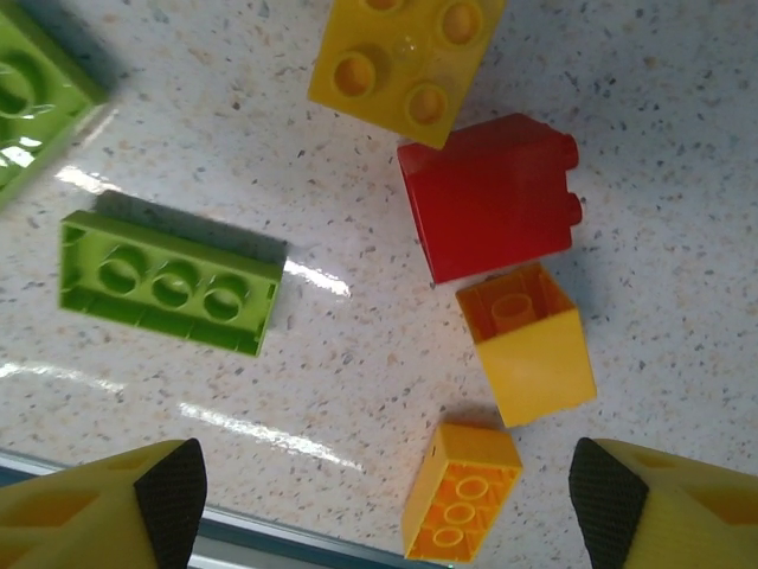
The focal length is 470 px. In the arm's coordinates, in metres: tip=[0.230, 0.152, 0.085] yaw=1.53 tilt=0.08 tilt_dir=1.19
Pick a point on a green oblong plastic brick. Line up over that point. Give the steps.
Green oblong plastic brick: pixel (172, 282)
Going straight down, the gripper lands at: (369, 285)
Gap right in the picture ≈ -0.062 m
Gap up in the picture ≈ 0.008 m
Picture right, in the arm's axes = (cos(yaw), sin(yaw)) = (cos(1.53), sin(1.53)) = (0.041, 0.999)
Picture up, in the arm's axes = (-sin(yaw), cos(yaw)) = (-0.999, 0.041)
Move = gap right · picture right + gap up · picture up = -0.062 · (0.041, 0.999) + 0.008 · (-0.999, 0.041) = (-0.011, -0.062) m
New position = tip + move = (0.230, 0.152) + (-0.011, -0.062) = (0.219, 0.090) m
Distance to move = √((-0.011)² + (-0.062)²) = 0.063 m
Lined up before the move (within 0.02 m)? 0.063 ≥ 0.02, so no
